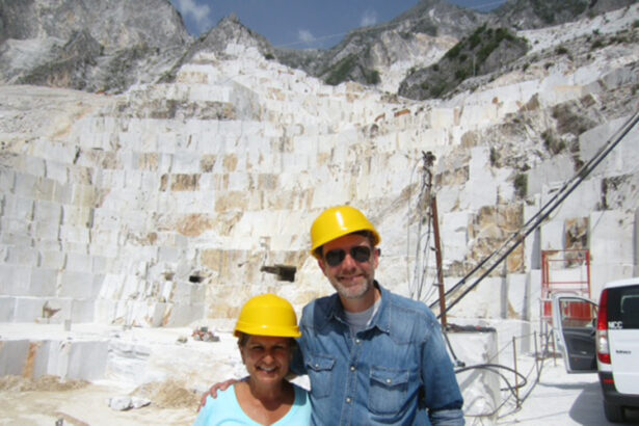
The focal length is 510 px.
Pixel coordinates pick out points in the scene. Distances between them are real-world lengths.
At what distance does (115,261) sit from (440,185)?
47.8 ft

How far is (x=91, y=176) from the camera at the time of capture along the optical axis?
27.0 metres

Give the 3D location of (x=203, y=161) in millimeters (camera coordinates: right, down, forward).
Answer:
(-6568, -2903, 28672)

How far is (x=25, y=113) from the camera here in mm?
38438

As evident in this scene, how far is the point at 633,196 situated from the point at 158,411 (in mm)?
11543

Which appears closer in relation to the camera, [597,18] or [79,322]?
[79,322]

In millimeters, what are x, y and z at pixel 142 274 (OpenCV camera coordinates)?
(-7410, 2594, 21312)

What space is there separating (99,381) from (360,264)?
495 inches

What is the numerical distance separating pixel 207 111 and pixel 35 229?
16751 millimetres

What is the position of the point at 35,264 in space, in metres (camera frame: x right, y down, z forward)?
(-11.43, 2.07, 20.47)

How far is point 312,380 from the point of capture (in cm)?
263

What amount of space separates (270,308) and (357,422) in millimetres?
706

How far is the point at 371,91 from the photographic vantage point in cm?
4775

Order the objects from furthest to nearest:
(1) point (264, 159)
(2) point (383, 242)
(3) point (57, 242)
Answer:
(1) point (264, 159) > (3) point (57, 242) > (2) point (383, 242)

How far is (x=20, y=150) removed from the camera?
27.3 metres

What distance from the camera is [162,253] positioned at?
22.7 m

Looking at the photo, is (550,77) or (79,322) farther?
(550,77)

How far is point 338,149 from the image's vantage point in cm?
2617

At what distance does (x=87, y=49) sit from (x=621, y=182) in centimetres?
7656

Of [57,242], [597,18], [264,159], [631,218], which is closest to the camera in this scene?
[631,218]

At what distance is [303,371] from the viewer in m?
2.85

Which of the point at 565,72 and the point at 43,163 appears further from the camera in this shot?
the point at 565,72

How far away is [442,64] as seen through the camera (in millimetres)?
58344
